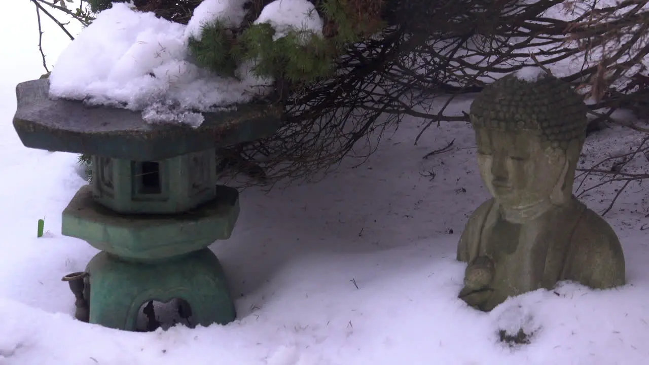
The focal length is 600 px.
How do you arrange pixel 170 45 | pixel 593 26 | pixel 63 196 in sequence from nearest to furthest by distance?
pixel 593 26 < pixel 170 45 < pixel 63 196

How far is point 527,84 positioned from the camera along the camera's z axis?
2.25m

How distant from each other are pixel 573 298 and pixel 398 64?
1767mm

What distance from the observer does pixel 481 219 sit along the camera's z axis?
2.48 meters

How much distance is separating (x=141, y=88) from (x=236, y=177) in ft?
6.73

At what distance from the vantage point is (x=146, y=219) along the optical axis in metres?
2.69

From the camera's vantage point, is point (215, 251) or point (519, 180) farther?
point (215, 251)

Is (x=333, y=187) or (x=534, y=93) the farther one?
(x=333, y=187)

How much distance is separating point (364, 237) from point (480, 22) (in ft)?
4.83

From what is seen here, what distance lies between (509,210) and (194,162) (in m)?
1.47

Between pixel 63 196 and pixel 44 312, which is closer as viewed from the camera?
pixel 44 312

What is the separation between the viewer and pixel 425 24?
3066 millimetres

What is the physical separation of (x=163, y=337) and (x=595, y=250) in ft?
5.82

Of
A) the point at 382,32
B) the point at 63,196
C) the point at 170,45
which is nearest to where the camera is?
the point at 170,45

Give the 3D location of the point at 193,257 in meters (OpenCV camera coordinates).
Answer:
(-0.64, 0.37, 2.93)

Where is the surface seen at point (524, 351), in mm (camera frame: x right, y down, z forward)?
(728, 615, 2180)

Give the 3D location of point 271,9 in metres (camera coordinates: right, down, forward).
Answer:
(-0.22, -0.72, 2.50)

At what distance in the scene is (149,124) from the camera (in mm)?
2355

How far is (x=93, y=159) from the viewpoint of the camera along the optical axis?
9.41 feet

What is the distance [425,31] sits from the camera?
3129 mm

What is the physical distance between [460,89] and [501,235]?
6.40 ft

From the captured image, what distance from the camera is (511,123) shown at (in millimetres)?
2205

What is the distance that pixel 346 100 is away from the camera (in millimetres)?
3990
